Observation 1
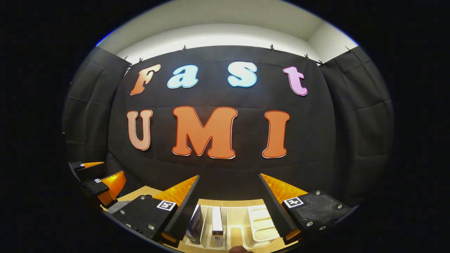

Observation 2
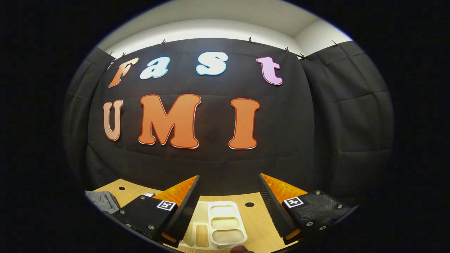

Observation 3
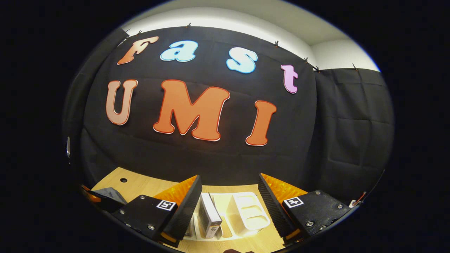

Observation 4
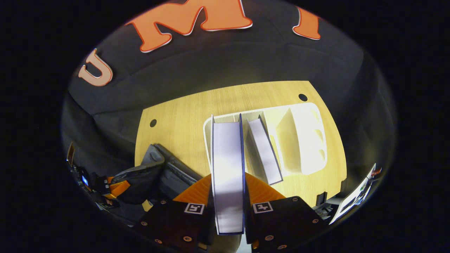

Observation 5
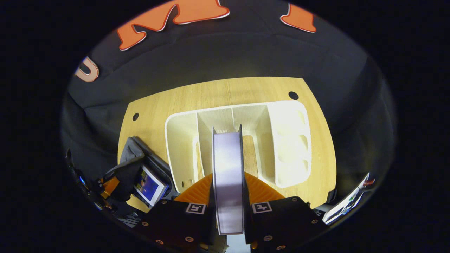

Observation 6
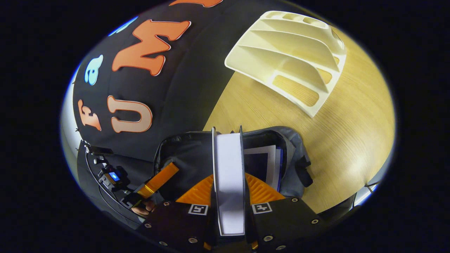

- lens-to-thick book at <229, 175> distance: 4.5 inches.
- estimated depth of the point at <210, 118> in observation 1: 23.1 inches.
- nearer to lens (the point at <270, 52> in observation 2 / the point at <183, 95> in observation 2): The point at <183, 95> in observation 2.
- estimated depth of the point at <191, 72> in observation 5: 16.6 inches.
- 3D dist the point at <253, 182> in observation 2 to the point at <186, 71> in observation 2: 33.4 inches.
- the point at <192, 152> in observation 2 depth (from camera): 21.6 inches.
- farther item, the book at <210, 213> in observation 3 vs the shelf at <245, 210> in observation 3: The shelf.
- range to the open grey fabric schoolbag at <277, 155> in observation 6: 9.8 inches.
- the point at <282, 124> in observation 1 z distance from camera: 23.1 inches.
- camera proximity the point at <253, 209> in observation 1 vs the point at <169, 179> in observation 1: The point at <253, 209> in observation 1.
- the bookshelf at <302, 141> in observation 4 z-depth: 10.1 inches.
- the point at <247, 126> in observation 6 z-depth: 16.8 inches.
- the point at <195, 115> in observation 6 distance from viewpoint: 27.8 inches.
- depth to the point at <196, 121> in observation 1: 23.0 inches.
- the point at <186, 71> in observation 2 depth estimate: 21.3 inches.
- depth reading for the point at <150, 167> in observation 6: 28.0 inches.
